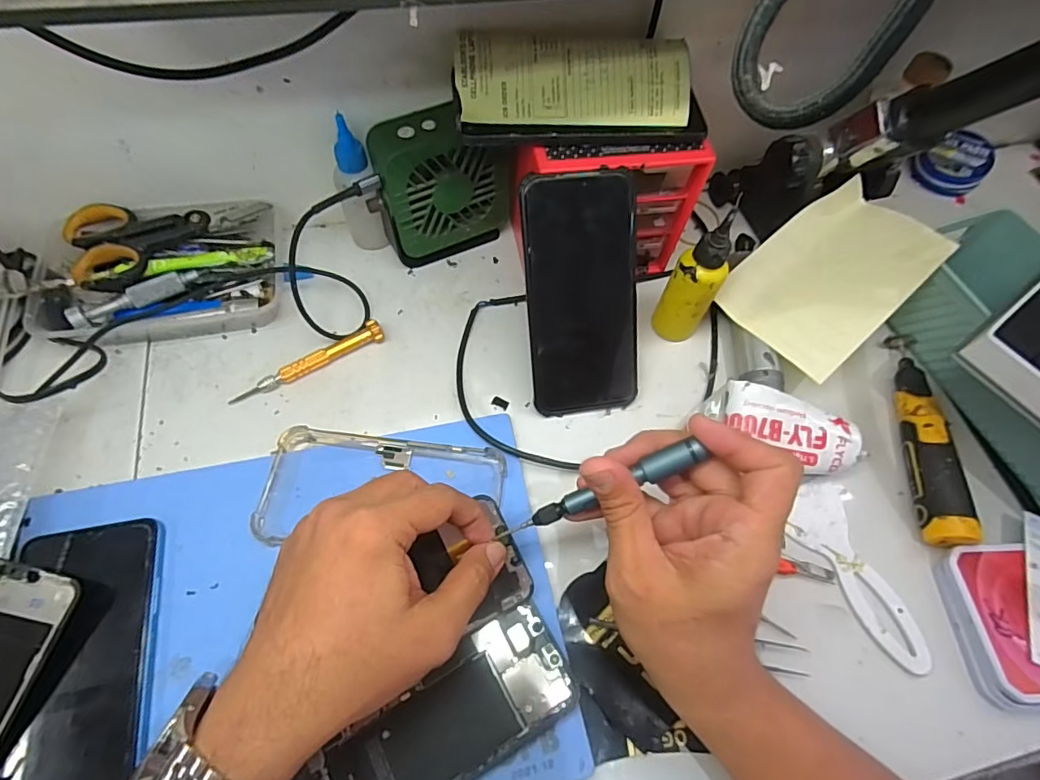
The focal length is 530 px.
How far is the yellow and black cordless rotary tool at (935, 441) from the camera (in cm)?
39.2
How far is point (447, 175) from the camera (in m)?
0.392
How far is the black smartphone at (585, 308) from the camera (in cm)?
36.9
